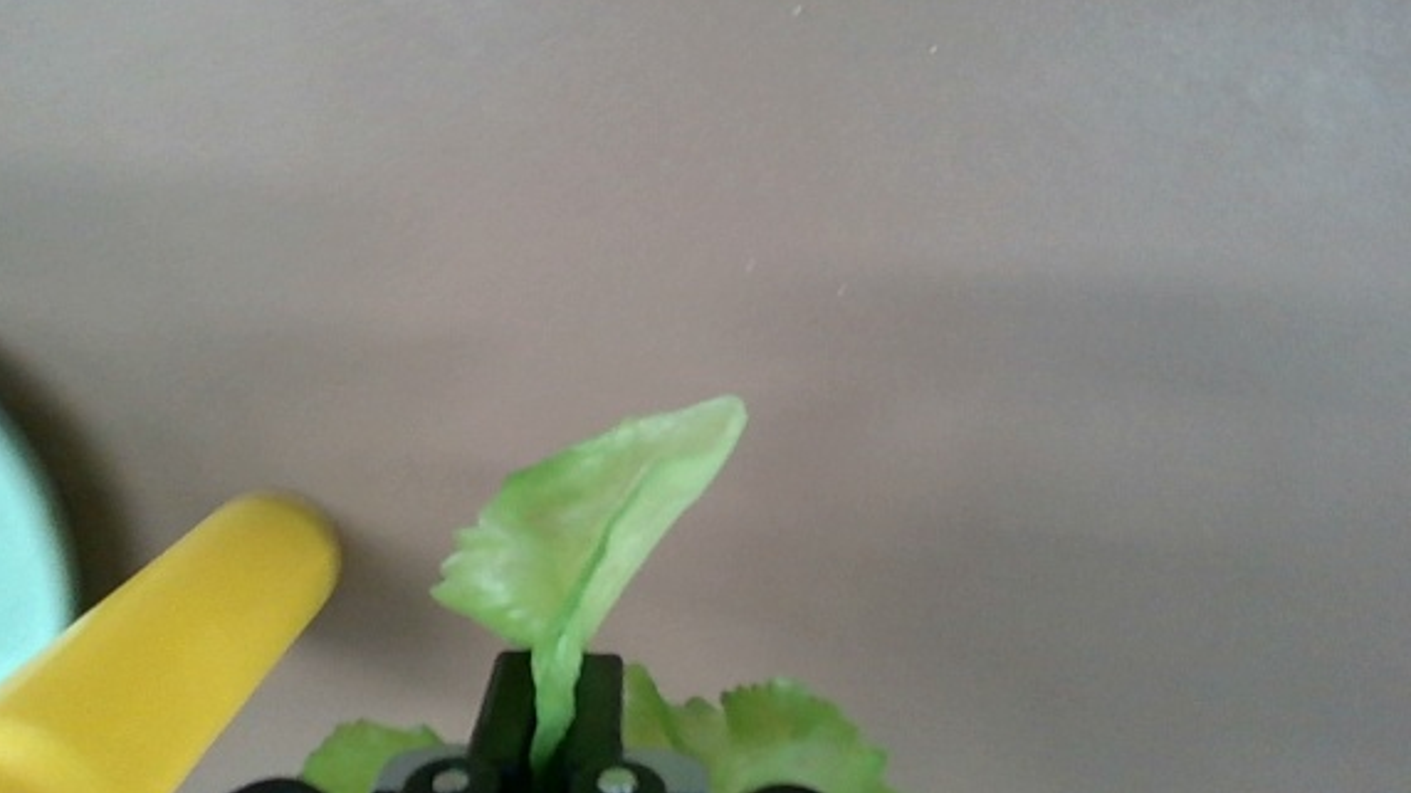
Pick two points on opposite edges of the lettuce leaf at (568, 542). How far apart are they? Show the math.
Physical size ≈ 2.6 cm
Opposite edges: (496, 500), (628, 578)
Size in pixels = √((628 - 496)² + (578 - 500)²) = 153 px
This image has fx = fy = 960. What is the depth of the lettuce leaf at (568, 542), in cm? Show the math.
Distance from the camera = focal length · physical size / size in pixels = 960 · 2.6 / 153 = 16.3 cm
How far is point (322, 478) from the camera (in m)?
0.315
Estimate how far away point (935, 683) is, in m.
0.316
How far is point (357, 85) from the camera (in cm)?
28.3
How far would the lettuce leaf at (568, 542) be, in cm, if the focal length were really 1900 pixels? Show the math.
Distance from the camera = focal length · physical size / size in pixels = 1900 · 2.6 / 153 = 32.3 cm
